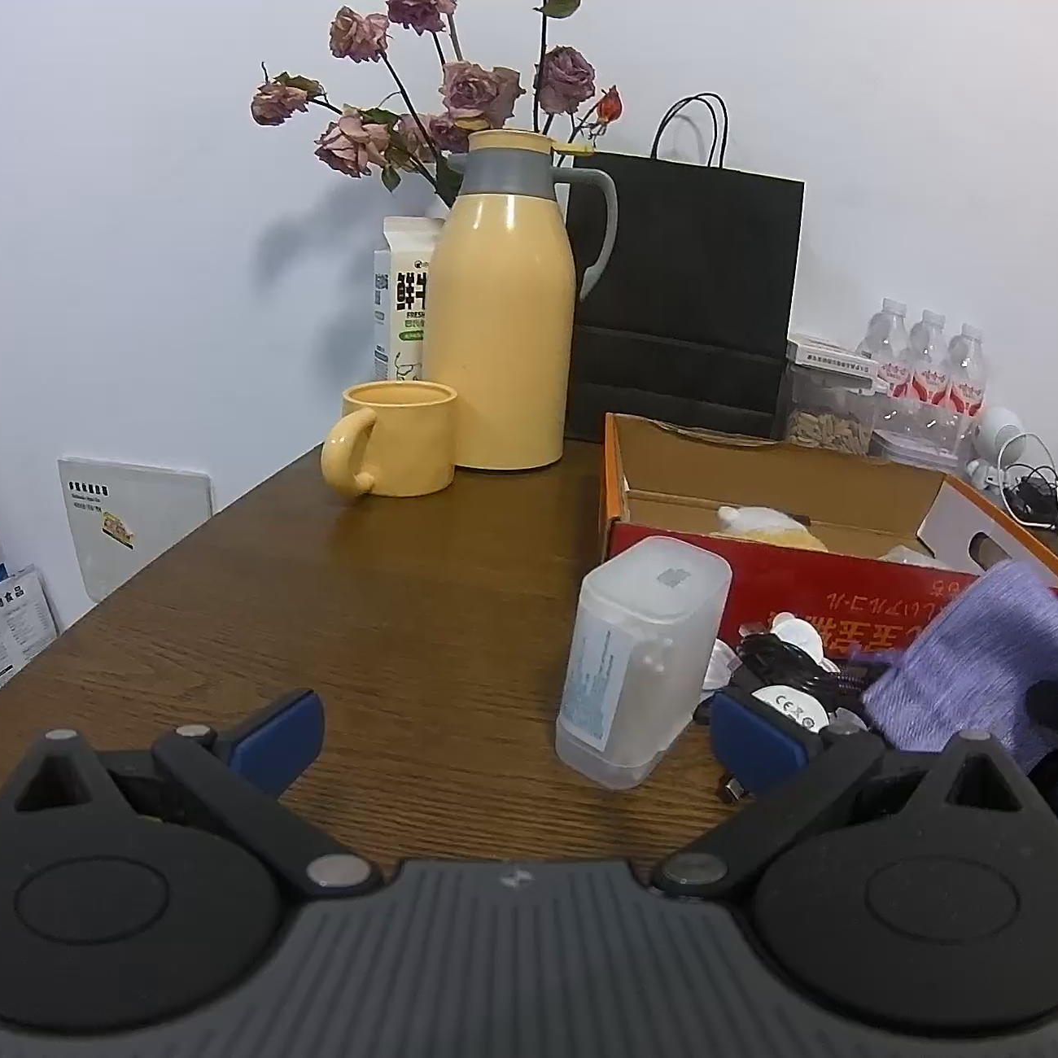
Based on this photo, what's the distance between the yellow jug at (502,273) and the yellow mug at (389,442) in centimetres?

17.3 centimetres

Please estimate the real-world length of the translucent white plastic container at (646,608), taking its longest visible dimension. (Unit: centimetres)

10.2 centimetres

Okay, the yellow mug versus the translucent white plastic container at (646,608): which one's closer to the camera?

the translucent white plastic container

